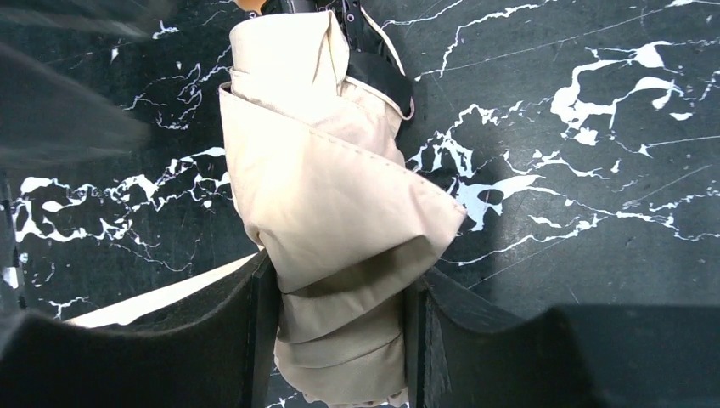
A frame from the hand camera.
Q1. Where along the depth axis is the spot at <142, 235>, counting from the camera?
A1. 20.2 centimeters

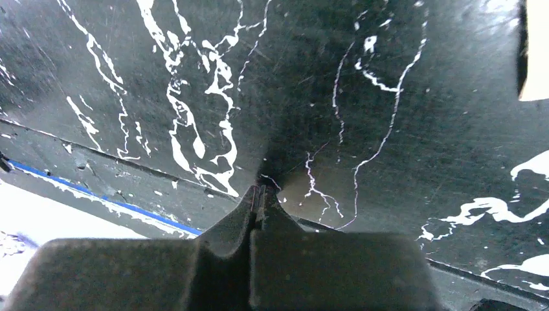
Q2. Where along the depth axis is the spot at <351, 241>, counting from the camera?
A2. 3.3 centimeters

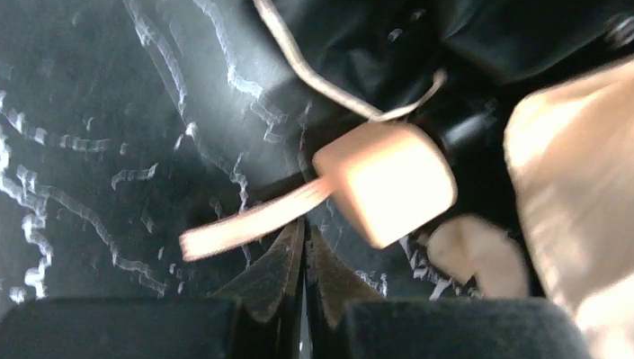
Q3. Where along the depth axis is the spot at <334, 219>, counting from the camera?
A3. 15.4 centimeters

